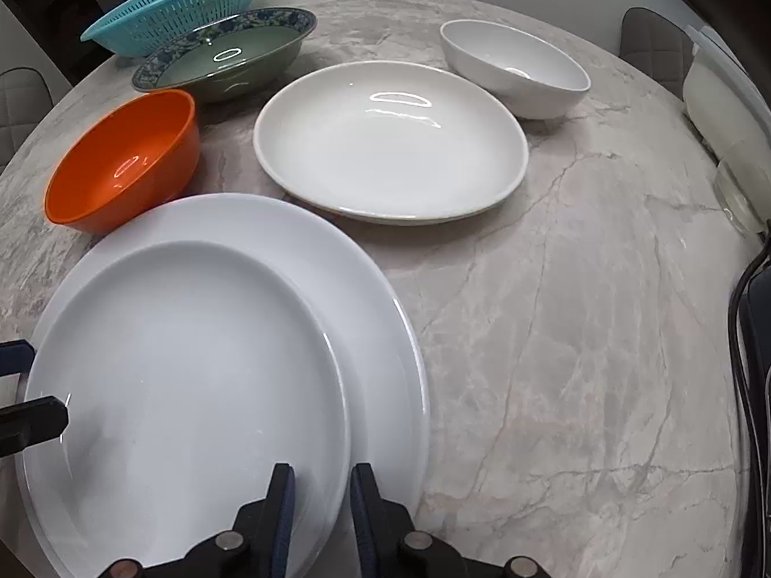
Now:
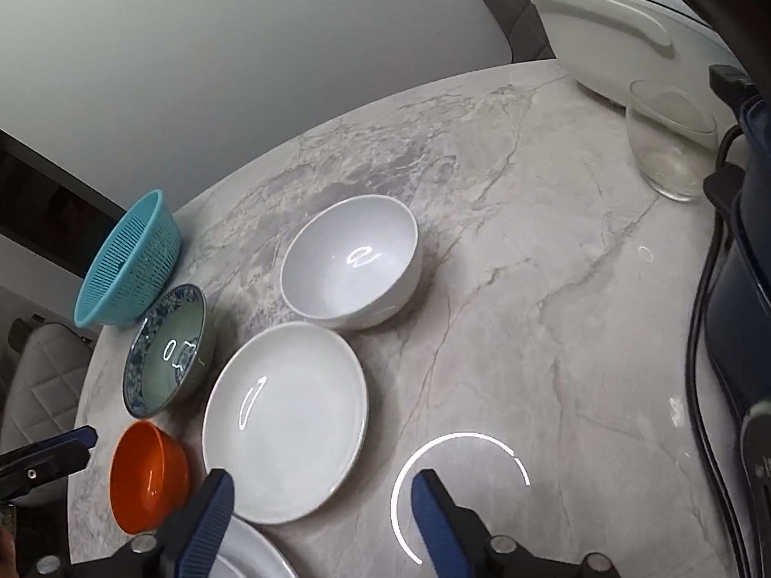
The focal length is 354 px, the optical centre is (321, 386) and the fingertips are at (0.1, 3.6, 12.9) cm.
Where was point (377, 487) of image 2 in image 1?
[499, 244]
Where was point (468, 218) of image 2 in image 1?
[592, 113]
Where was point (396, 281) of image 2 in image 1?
[562, 89]
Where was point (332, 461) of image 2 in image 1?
[451, 194]
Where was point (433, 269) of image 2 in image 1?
[563, 120]
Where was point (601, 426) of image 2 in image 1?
[684, 304]
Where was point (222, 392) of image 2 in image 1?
[307, 84]
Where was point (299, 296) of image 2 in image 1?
[463, 44]
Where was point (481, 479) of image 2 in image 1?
[604, 284]
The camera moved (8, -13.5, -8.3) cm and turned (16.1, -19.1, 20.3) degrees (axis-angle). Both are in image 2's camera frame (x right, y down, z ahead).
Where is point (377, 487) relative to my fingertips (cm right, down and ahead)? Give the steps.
Match in image 1: (499, 244)
Lens distortion: too large to triangulate
Depth ≈ 22.2 cm
Right of the camera ≈ 3.6 cm
Down from the camera ≈ 6.6 cm
Offset = (right, down, depth) - fingertips = (3.6, 6.6, 22.2) - (0.1, 3.6, 12.9) = (3.5, 3.0, 9.3) cm
Between the fingers? no
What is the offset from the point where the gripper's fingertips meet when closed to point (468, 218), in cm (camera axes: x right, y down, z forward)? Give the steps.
Match in image 1: (592, 113)
Lens distortion: too large to triangulate
Depth ≈ 24.7 cm
Right of the camera ≈ 12.0 cm
Down from the camera ≈ -13.8 cm
Offset = (right, down, depth) - fingertips = (12.0, -13.8, 24.7) - (0.1, 3.6, 12.9) = (11.9, -17.4, 11.8) cm
Between the fingers? no
